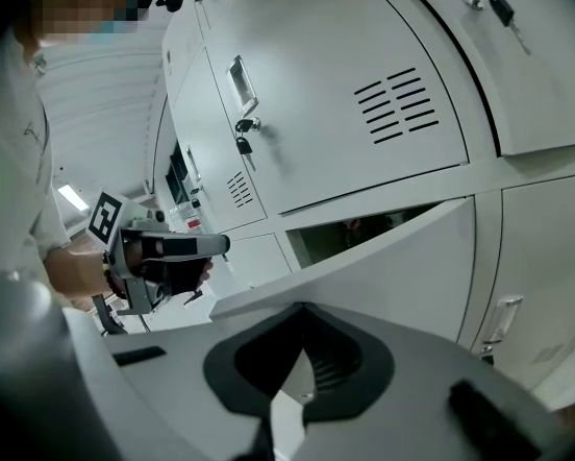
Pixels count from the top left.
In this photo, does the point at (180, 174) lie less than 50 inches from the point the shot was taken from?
No
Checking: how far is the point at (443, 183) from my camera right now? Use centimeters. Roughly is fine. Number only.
10
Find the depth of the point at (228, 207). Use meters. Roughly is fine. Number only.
0.36
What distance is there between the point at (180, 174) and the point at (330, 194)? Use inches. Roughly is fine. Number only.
128
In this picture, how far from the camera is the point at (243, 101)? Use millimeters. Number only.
202
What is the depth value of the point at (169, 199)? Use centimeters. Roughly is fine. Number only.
305
